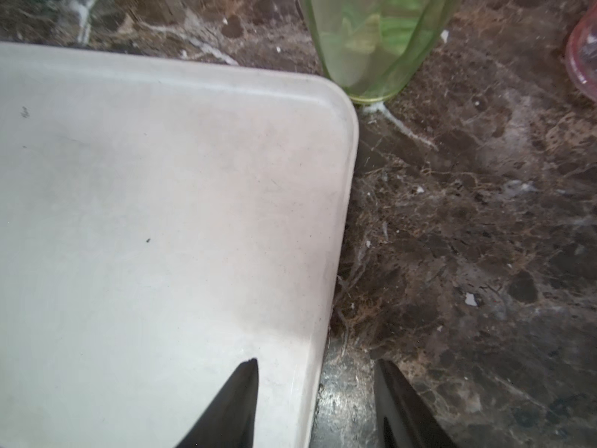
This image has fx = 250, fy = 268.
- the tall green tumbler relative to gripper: 1.0 in right, then 4.2 in up, then 2.6 in forward
